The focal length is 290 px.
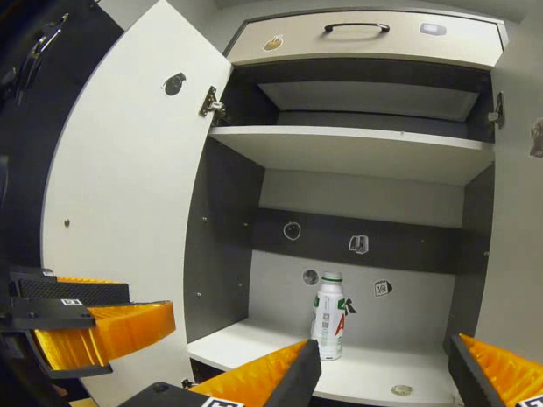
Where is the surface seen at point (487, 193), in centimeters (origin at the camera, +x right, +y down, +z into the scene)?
(33.2, -2.1, 34.0)

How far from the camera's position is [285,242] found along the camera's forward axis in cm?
64.7

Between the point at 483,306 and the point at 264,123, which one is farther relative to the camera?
the point at 264,123

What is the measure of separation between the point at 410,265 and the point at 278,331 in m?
0.351

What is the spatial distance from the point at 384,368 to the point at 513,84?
22.30 inches

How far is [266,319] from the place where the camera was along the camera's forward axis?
647mm

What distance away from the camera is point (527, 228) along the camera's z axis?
0.173m

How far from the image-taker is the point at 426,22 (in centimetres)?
33.3

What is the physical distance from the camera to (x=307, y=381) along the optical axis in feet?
0.373

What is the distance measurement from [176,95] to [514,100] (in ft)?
1.506

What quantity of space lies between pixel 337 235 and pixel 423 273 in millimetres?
211

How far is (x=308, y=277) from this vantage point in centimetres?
61.1

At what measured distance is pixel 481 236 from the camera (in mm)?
343

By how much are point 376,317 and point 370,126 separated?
50.3 cm

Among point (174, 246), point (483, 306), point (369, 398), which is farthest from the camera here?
point (174, 246)

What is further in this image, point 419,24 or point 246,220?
point 246,220

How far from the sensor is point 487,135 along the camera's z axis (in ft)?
1.084

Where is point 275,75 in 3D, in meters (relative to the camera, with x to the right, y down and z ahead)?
(-0.014, -0.281, 0.503)

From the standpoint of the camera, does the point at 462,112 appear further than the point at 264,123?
No

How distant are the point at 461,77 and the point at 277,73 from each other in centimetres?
33.5

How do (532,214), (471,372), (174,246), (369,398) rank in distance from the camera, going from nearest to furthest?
(471,372) → (532,214) → (369,398) → (174,246)

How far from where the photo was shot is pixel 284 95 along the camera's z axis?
0.620m

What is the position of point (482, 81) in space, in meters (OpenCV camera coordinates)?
(0.320, -0.244, 0.323)
